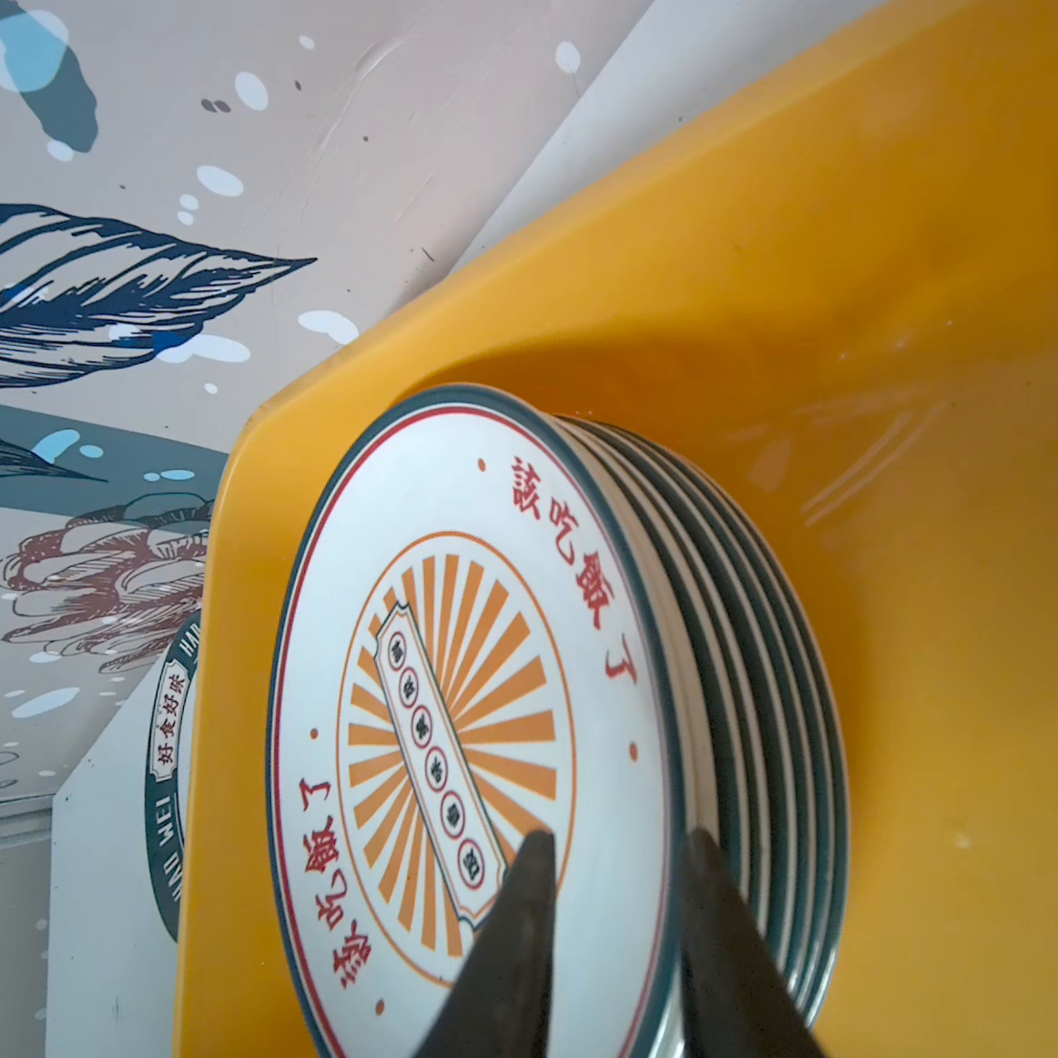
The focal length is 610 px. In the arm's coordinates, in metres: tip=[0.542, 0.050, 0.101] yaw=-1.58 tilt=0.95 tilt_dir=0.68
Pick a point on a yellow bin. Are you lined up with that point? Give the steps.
Yellow bin: pixel (1040, 296)
Spot straight below the gripper: (667, 836)
Gap right in the picture ≈ 0.059 m
Gap up in the picture ≈ 0.096 m
Picture right, in the arm's axes = (cos(yaw), sin(yaw)) = (cos(-1.58), sin(-1.58)) = (-0.009, -1.000)
Picture up, in the arm's axes = (-sin(yaw), cos(yaw)) = (1.000, -0.009)
Move = gap right × picture right + gap up × picture up = 0.059 × (-0.009, -1.000) + 0.096 × (1.000, -0.009) = (0.095, -0.060) m
Target = tip + move = (0.542, 0.050) + (0.095, -0.060) = (0.637, -0.010) m
Length of the move = √(0.095² + (-0.060)²) = 0.112 m
Lined up (within 0.02 m)? 0.112 ≥ 0.02, so no
